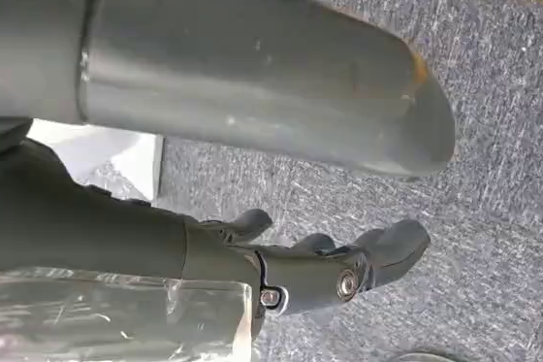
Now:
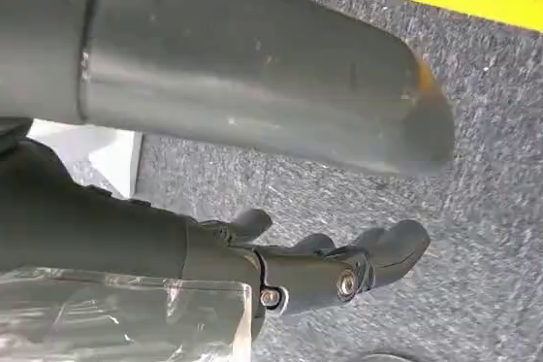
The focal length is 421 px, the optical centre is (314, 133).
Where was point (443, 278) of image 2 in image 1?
[483, 272]
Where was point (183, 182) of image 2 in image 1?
[206, 182]
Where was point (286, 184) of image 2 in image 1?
[312, 180]
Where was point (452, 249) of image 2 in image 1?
[491, 242]
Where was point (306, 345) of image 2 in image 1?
[339, 344]
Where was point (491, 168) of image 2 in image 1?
[532, 154]
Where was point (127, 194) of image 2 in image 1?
[149, 195]
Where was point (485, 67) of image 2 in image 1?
[522, 47]
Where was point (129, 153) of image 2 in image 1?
[151, 155]
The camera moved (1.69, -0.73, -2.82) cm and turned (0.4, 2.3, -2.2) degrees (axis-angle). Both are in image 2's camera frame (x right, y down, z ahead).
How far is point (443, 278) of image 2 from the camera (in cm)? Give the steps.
In image 1: (483, 272)
Lens distortion: small
Corrected for the turn = (483, 272) rotated by (-0.4, -2.3, 2.2) degrees = (459, 279)
Shift in x = 459 − 443 = 16 px
Pixels from centre = 459 − 314 = 145 px
Depth = (focal length × move right − pixels from centre × move ahead) / shift = (421 × 1.69 − 145 × (-2.82)) / 16 = (711.49 − (-408.9)) / 16 = 1120.39 / 16 = 70.0 cm
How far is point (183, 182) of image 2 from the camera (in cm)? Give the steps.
In image 1: (206, 182)
Lens distortion: small
Corrected for the turn = (206, 182) rotated by (-0.4, -2.3, 2.2) degrees = (186, 181)
Shift in x = 186 − 183 = 3 px, too small to triangulate
Depth by eye ≈ 115.7 cm
